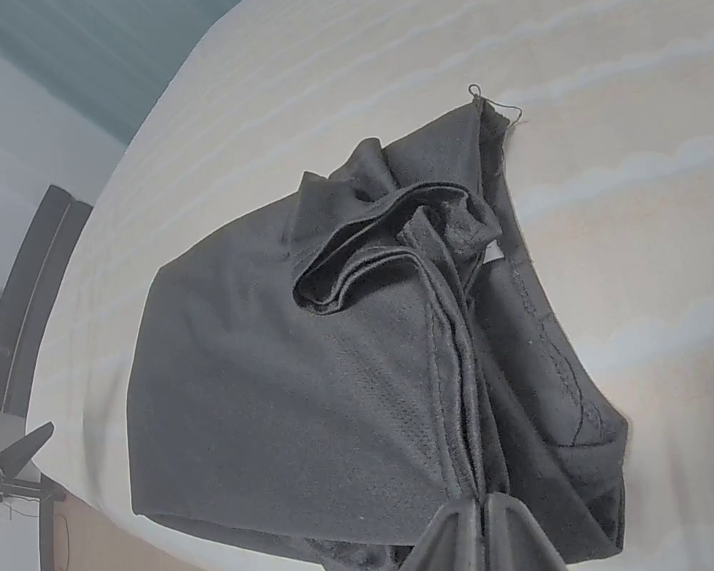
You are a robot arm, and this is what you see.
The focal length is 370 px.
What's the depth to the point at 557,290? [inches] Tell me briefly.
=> The distance between the lens and the point at 557,290 is 5.2in.
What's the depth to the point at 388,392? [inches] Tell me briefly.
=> The distance between the lens and the point at 388,392 is 5.3in.
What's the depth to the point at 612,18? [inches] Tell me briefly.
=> The distance between the lens and the point at 612,18 is 6.8in.
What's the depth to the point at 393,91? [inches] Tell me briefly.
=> The distance between the lens and the point at 393,91 is 10.4in.
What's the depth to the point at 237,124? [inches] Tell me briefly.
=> The distance between the lens and the point at 237,124 is 16.9in.
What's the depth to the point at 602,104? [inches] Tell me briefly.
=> The distance between the lens and the point at 602,104 is 6.0in.
